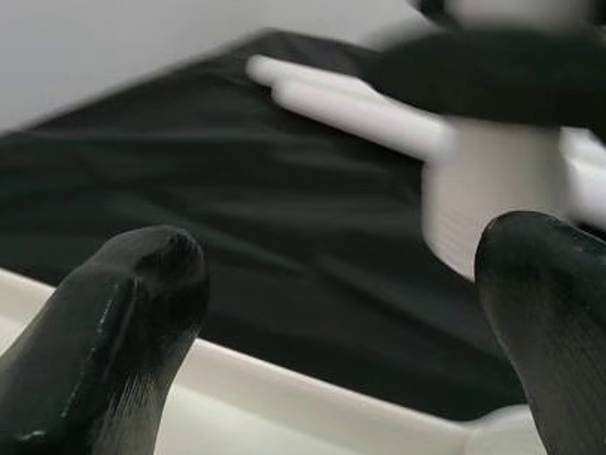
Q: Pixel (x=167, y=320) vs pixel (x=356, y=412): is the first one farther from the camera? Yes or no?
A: no
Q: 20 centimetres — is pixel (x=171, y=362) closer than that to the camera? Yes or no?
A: yes
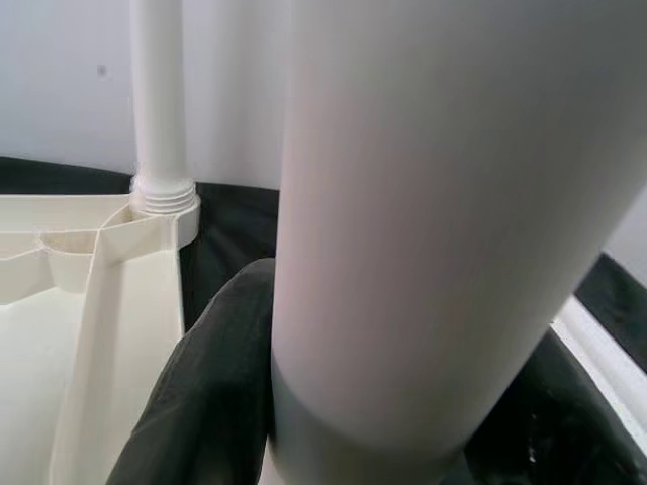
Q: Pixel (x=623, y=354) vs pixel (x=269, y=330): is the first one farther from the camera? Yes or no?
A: yes
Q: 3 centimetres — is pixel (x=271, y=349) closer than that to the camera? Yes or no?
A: no
